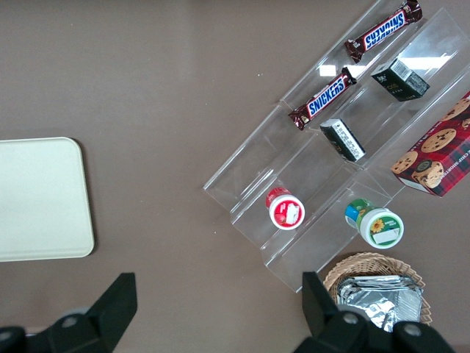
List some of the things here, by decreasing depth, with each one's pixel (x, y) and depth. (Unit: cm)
brown wicker basket: [359, 264]; 61.0 cm
clear plastic tiered shelf: [276, 154]; 59.5 cm
chocolate bar: [305, 113]; 49.0 cm
small black box: [402, 81]; 43.9 cm
chocolate bar: [340, 136]; 43.8 cm
white red jar: [286, 212]; 40.0 cm
white green jar: [380, 227]; 38.4 cm

